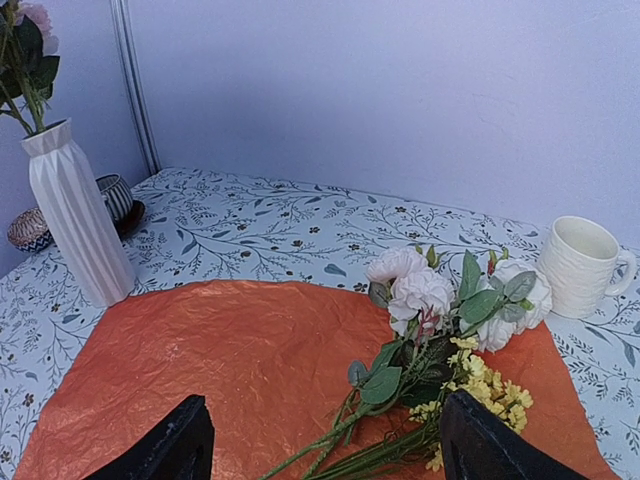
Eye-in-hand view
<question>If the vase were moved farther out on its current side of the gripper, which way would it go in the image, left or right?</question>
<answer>Left</answer>
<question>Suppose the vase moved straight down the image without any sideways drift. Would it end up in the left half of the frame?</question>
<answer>Yes</answer>
